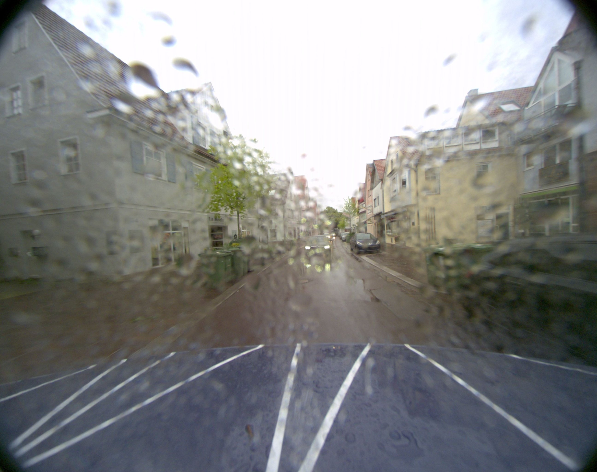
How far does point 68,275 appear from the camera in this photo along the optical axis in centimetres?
852

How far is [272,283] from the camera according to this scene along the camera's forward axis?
7.44 m

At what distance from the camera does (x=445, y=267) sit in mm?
4953

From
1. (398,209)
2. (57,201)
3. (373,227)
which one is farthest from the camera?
(373,227)

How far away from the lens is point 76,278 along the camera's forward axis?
843cm

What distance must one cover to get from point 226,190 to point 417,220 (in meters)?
13.4

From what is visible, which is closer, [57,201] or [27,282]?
[57,201]

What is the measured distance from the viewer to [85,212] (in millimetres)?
8070

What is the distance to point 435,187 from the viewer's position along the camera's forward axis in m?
17.7

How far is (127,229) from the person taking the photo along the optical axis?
8.12 meters

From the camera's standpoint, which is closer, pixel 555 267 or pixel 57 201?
pixel 555 267

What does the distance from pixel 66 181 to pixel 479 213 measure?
22275 mm

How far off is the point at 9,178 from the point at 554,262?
1693 cm

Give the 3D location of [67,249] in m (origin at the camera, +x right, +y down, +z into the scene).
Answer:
(-9.38, 0.46, 8.48)

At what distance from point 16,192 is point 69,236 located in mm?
3540

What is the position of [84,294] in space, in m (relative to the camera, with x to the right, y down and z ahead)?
(-7.85, 2.04, 7.64)

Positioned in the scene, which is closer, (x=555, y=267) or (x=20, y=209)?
(x=555, y=267)

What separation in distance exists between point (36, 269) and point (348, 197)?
30.2 m

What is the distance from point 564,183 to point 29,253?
2621cm

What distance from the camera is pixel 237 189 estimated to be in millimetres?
7970

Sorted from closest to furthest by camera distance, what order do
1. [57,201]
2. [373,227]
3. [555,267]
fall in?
[555,267] < [57,201] < [373,227]

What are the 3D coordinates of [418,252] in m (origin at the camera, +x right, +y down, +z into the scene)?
(8.63, 1.03, 15.25)

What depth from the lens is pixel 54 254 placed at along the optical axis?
8.66 m
